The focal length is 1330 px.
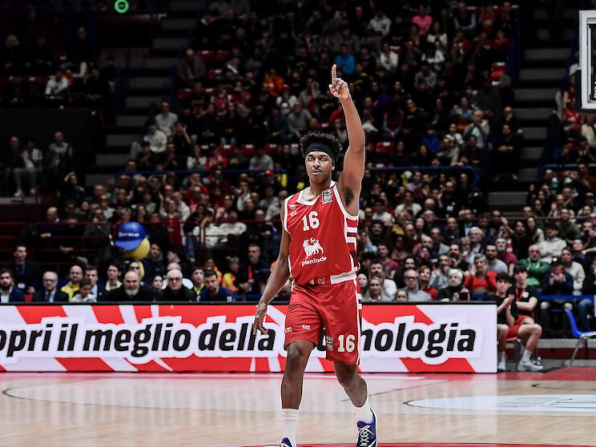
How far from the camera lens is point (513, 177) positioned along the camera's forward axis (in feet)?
79.2

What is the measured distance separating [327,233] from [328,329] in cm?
62

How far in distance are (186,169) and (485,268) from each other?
8277 millimetres

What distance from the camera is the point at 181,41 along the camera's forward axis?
30.1 metres

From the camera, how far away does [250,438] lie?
10.3 m

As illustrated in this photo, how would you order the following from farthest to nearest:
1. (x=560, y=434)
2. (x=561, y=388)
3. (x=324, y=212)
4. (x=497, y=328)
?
(x=497, y=328), (x=561, y=388), (x=560, y=434), (x=324, y=212)

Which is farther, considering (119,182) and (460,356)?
(119,182)

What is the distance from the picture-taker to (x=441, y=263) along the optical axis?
19335 mm

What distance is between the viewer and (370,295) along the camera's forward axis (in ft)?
62.1

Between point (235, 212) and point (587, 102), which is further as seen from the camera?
point (235, 212)

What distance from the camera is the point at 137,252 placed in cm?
2184

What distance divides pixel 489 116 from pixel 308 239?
636 inches

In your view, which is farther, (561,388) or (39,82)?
(39,82)

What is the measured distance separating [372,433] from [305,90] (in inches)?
697

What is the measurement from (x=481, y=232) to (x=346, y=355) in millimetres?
12236

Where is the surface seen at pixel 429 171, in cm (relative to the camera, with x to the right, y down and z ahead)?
(233, -91, 2348)

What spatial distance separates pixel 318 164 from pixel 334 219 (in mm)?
370

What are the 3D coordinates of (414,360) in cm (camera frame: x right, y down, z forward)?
(152, 179, 1735)

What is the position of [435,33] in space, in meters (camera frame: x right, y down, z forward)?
(2.69, -3.72, 25.96)

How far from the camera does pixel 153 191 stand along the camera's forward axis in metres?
23.9

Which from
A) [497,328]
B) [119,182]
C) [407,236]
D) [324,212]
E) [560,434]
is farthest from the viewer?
[119,182]

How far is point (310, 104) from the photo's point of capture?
84.7 ft

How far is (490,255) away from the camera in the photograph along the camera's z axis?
19.4m
